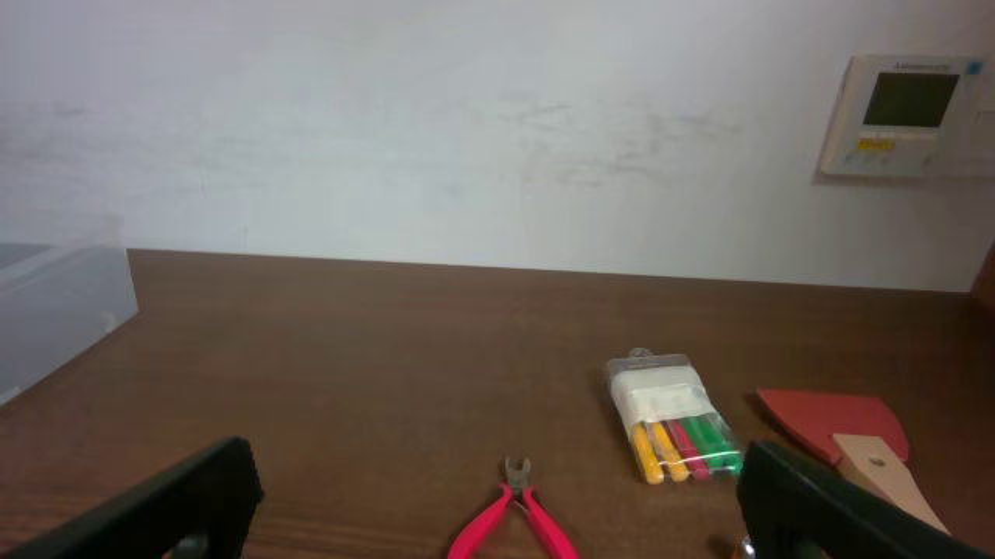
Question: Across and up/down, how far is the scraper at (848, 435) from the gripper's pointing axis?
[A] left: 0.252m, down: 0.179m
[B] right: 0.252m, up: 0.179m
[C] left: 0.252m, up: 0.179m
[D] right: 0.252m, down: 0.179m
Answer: [D]

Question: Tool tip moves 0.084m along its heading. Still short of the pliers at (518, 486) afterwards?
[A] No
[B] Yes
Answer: [B]

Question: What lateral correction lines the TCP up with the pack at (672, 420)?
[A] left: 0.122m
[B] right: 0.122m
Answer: [B]

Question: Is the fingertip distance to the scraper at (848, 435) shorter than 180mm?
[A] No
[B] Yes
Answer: [A]

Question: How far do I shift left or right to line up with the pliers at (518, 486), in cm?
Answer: right: 1.5cm

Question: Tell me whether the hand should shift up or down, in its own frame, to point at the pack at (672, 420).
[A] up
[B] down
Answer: [B]

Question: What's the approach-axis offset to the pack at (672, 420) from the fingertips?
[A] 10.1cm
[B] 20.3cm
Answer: [B]

